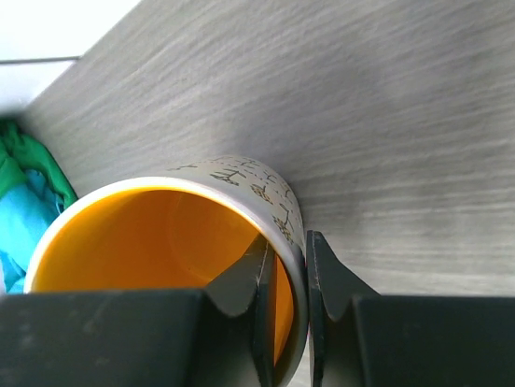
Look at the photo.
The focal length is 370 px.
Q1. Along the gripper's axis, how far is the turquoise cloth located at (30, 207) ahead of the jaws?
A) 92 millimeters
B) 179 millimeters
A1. B

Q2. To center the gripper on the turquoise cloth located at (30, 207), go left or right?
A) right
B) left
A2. B

